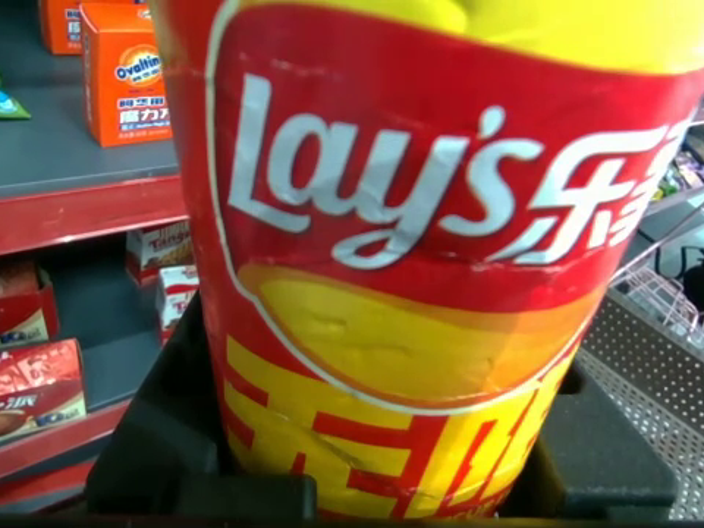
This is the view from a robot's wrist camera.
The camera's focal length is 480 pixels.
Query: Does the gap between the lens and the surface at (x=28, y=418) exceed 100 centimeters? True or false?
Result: False.
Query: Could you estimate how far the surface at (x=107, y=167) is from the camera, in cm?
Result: 36.7 centimeters.
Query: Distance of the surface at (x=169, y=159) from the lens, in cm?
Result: 39.5 centimeters.
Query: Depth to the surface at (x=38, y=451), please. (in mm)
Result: 587 millimeters.
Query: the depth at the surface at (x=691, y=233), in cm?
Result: 216.7 centimeters.
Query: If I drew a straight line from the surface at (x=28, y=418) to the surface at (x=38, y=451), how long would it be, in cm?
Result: 6.2 centimeters.
